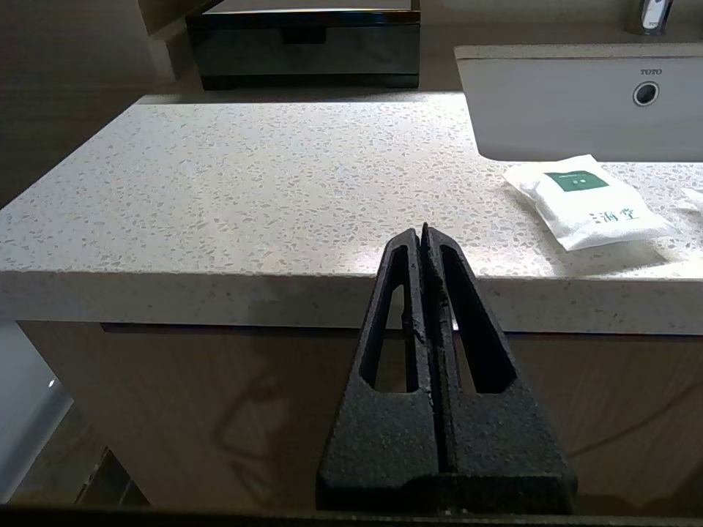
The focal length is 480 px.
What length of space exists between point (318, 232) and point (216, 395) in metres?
0.138

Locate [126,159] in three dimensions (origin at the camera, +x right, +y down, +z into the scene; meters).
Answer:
(-0.168, -0.078, 0.366)

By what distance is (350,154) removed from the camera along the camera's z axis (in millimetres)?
345

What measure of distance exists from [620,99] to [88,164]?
0.580m

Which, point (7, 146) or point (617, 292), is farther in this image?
point (7, 146)

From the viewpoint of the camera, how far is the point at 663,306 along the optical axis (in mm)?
230

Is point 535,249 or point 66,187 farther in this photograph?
point 66,187

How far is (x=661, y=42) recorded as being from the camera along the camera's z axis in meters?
0.542

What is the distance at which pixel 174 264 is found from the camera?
267 mm

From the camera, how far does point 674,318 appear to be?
23.5 centimetres

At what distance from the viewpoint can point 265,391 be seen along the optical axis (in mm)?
316

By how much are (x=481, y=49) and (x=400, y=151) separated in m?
0.306

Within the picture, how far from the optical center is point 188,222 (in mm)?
297

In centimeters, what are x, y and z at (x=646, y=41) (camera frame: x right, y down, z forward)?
(35.4, -26.8, 55.1)

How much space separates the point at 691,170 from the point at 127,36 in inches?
19.95

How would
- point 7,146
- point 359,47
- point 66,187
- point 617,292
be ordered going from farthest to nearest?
point 7,146 → point 359,47 → point 66,187 → point 617,292

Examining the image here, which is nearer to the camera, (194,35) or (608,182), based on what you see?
(608,182)

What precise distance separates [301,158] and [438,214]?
0.120m

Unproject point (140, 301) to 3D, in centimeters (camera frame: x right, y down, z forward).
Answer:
(-11.8, 2.1, 27.3)

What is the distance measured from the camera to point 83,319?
28.7 centimetres

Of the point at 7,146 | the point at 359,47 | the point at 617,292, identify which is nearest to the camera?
the point at 617,292

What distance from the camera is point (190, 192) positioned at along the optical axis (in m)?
0.322

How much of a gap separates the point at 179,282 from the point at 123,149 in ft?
0.572
